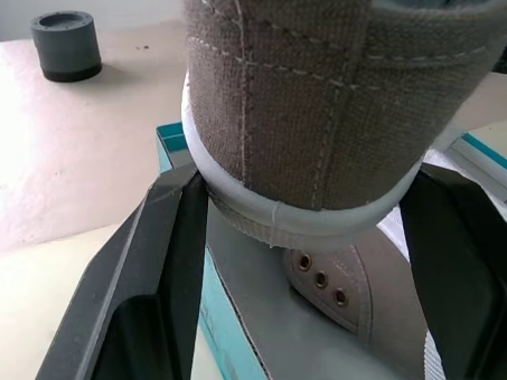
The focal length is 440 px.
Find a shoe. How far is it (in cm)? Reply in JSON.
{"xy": [345, 28], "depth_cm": 5.3}
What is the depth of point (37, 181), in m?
0.28
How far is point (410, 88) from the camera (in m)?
0.06
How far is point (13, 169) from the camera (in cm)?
29.0
